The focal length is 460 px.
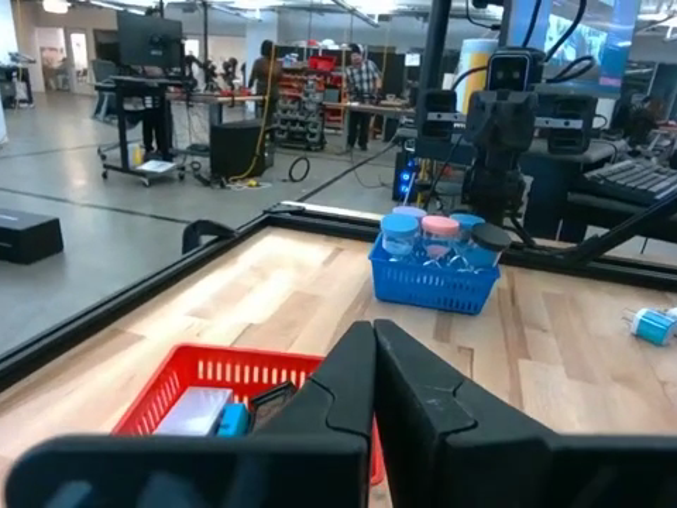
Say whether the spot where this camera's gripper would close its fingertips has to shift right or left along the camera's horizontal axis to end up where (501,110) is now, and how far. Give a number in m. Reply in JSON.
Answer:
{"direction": "right", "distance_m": 0.157}

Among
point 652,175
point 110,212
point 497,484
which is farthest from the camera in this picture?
point 110,212

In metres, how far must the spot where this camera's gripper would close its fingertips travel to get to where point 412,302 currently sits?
0.453

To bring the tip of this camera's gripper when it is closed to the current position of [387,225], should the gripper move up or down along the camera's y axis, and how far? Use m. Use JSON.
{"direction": "up", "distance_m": 0.054}

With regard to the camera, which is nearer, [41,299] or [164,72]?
[41,299]

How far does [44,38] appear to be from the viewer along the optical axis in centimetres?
513.0

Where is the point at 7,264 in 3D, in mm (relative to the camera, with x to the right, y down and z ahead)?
(-1826, 58, 2467)

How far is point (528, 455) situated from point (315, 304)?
0.507 metres

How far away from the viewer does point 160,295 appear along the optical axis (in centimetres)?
53.0

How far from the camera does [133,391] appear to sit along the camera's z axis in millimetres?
370

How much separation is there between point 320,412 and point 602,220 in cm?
102.0

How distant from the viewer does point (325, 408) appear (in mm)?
64

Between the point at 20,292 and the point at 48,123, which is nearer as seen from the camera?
the point at 20,292

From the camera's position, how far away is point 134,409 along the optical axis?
0.272 meters

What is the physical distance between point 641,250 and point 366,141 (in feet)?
15.114

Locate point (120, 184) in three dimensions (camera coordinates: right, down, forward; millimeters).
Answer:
(-2004, -642, 4156)

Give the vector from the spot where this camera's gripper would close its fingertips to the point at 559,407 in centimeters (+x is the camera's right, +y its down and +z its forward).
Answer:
(18.3, 11.3, 28.5)

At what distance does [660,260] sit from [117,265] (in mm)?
2542

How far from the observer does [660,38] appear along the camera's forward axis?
4089mm

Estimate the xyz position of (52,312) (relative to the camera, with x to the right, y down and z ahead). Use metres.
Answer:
(-1.293, 0.265, 2.028)

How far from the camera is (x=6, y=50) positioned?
198.75 inches

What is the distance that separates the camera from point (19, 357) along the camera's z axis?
372 millimetres

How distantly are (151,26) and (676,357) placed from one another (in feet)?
13.543

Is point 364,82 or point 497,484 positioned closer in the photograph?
point 497,484

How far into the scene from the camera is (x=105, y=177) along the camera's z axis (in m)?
4.313

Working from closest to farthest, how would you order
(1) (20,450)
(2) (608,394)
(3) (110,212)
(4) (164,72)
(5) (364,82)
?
1. (1) (20,450)
2. (2) (608,394)
3. (3) (110,212)
4. (4) (164,72)
5. (5) (364,82)

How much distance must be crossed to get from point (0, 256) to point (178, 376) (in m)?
2.811
